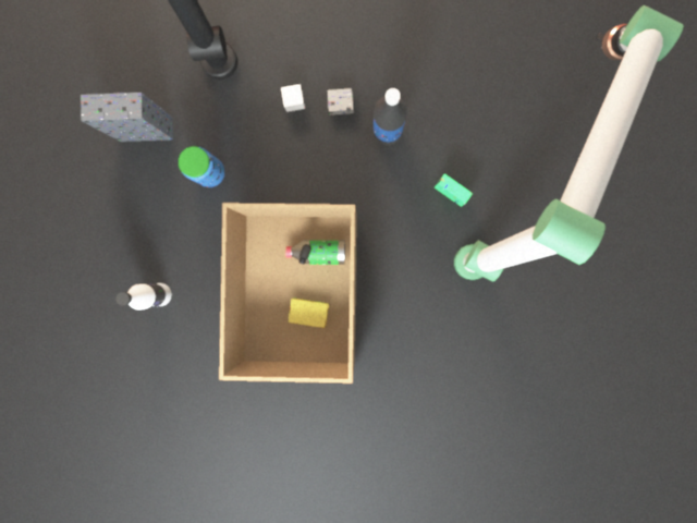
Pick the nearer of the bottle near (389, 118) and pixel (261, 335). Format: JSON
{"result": "bottle near (389, 118)"}

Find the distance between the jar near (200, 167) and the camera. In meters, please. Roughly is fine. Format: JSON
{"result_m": 1.4}

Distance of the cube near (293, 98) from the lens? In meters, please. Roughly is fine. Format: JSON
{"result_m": 1.4}

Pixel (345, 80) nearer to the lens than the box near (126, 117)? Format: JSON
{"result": false}

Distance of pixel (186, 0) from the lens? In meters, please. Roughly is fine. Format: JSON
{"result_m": 1.2}

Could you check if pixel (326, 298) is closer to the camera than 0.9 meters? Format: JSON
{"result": false}

